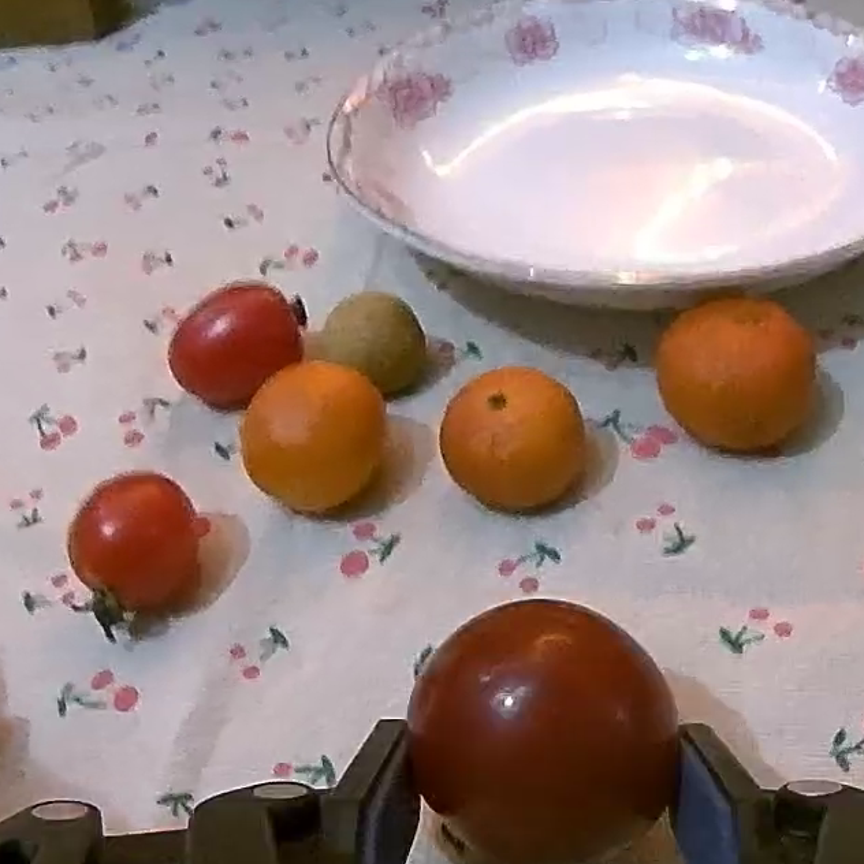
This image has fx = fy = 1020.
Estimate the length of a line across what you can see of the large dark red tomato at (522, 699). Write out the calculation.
Physical size ≈ 3.7 cm
Edges: (475, 616), (609, 851)
Size in the image = √((609 - 475)² + (851 - 616)²) = 271 px
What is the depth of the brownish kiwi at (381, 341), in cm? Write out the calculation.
Physical size ≈ 2.9 cm
Edges: (327, 314), (429, 366)
Size in the image = √((429 - 327)² + (366 - 314)²) = 114 px
Distance from the camera = focal length × physical size / size in the image = 1020 × 2.9 / 114 = 25.9 cm
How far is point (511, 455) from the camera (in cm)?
20.8
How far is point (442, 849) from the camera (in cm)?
16.9
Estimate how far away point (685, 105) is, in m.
0.321
